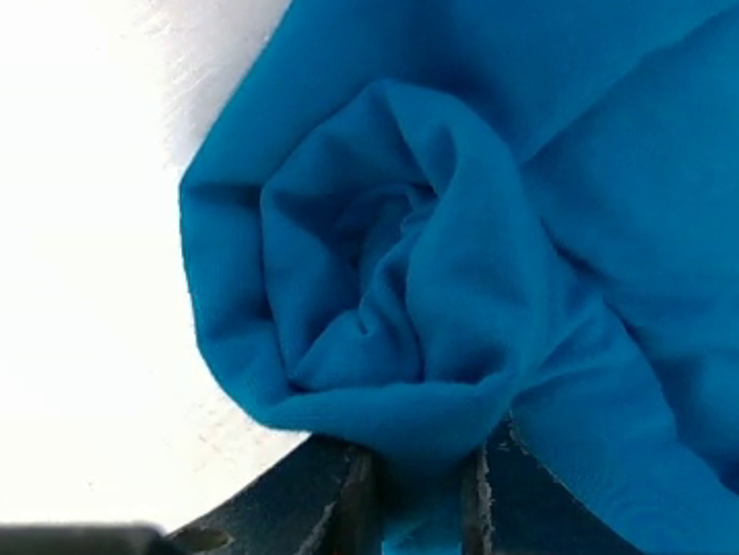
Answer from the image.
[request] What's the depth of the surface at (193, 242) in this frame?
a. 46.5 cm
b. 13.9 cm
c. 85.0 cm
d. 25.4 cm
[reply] b. 13.9 cm
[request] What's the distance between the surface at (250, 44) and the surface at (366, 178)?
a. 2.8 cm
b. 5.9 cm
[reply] a. 2.8 cm
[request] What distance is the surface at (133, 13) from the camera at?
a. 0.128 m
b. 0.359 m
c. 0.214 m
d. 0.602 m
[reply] a. 0.128 m
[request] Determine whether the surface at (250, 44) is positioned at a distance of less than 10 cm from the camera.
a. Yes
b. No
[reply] b. No
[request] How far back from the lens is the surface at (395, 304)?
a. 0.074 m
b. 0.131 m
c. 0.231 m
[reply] b. 0.131 m
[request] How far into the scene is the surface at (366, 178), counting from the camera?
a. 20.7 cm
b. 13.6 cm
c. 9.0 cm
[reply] b. 13.6 cm
